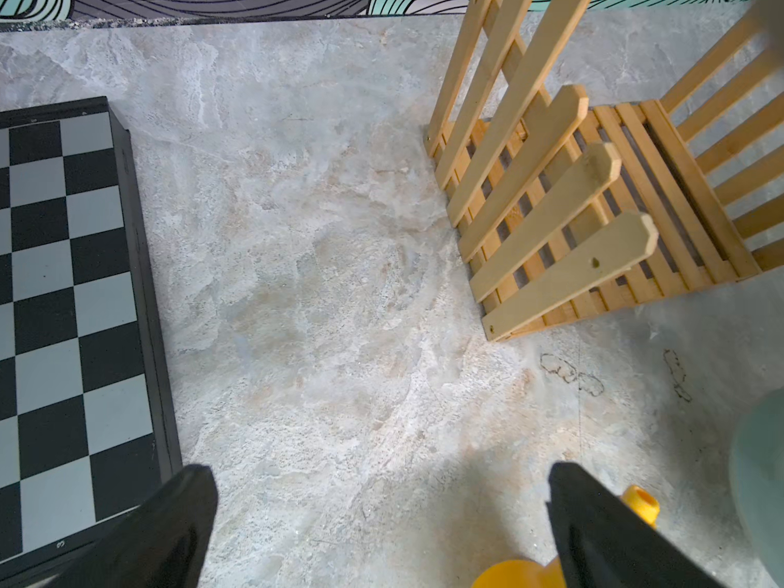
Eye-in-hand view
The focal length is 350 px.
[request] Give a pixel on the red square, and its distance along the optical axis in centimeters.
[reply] I don't see a red square.
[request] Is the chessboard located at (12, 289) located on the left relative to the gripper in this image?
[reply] Yes
